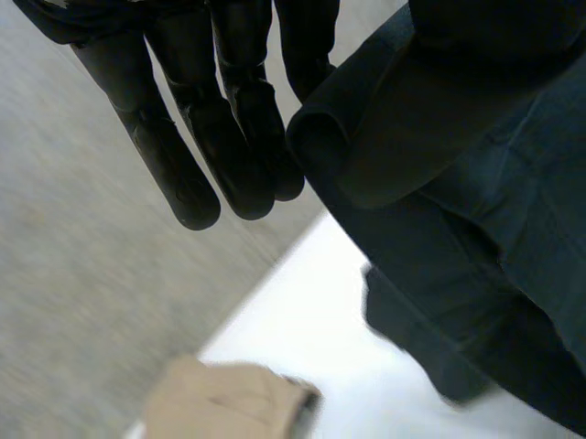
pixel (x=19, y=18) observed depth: 610 mm
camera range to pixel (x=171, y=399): 553 mm
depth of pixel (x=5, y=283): 607 mm
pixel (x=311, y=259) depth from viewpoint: 715 mm
